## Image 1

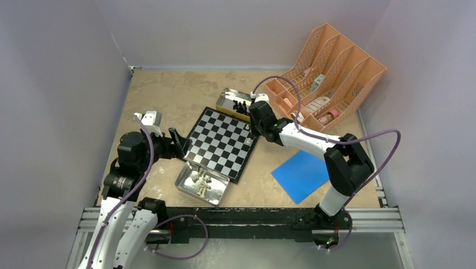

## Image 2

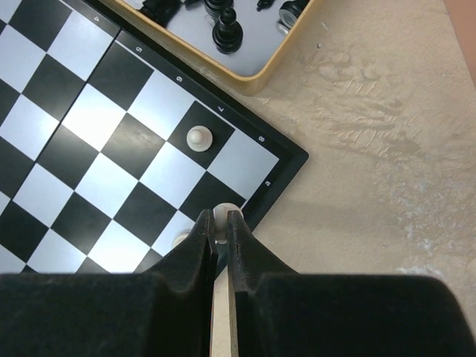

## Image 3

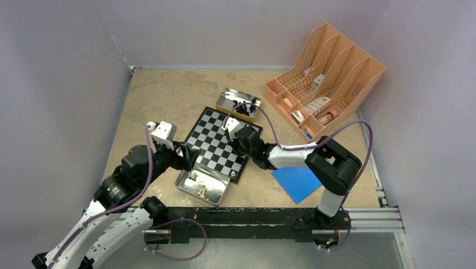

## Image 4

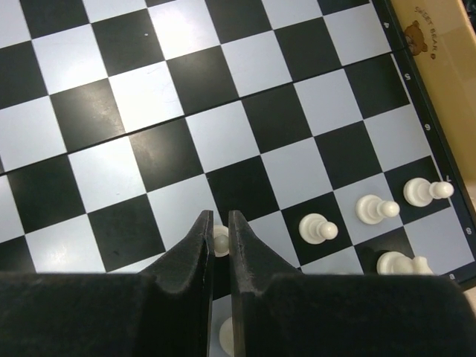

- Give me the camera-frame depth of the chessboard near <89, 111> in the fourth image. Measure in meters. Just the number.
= 0.164
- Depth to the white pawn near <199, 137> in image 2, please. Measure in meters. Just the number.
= 0.186
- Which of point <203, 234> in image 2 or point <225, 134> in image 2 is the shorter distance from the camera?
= point <203, 234> in image 2
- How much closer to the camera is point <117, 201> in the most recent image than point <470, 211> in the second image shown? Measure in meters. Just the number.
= 0.056
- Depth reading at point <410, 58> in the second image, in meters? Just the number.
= 0.211
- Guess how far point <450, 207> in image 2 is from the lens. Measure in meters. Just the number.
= 0.217
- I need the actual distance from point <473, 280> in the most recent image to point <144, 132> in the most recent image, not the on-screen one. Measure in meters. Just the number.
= 0.202
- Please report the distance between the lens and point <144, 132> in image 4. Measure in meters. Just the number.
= 0.167
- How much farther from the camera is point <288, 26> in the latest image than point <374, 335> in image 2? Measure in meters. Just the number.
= 0.155
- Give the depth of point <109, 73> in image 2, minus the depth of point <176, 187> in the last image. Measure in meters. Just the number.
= 0.035
